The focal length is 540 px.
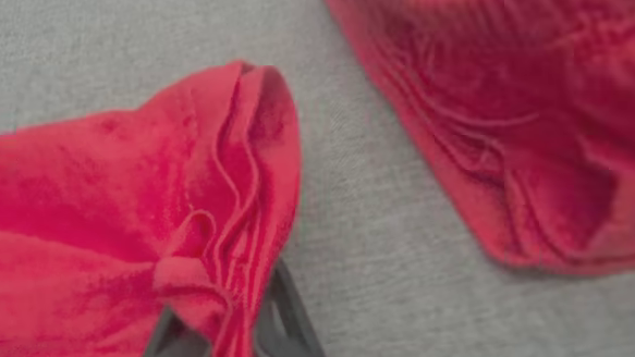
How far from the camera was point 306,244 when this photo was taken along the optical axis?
0.124m

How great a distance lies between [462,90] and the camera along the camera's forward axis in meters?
0.137

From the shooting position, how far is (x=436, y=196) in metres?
0.132

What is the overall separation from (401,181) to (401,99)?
0.027 meters

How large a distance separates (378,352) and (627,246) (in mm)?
52

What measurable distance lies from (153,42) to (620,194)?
144 millimetres

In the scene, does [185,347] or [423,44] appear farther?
[423,44]

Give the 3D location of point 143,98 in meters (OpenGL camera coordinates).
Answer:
(-0.054, 0.025, -0.162)

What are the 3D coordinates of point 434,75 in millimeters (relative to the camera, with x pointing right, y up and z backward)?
(28, 26, -146)

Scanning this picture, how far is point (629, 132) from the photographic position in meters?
0.109

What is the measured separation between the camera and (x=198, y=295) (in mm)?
86

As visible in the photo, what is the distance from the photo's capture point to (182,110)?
0.117 metres

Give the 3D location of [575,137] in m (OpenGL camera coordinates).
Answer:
(0.049, 0.008, -0.115)

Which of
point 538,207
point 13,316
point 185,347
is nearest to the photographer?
point 185,347

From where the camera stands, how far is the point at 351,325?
0.111 m

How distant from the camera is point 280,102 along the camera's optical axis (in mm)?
119

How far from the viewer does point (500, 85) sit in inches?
4.88

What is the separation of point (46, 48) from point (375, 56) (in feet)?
0.386

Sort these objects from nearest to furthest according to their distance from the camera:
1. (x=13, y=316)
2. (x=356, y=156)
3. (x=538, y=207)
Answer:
(x=13, y=316), (x=538, y=207), (x=356, y=156)

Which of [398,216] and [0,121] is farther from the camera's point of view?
[0,121]

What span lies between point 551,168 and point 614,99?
0.022 m

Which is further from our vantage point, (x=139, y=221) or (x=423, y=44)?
(x=423, y=44)

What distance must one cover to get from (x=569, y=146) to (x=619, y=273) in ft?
0.091
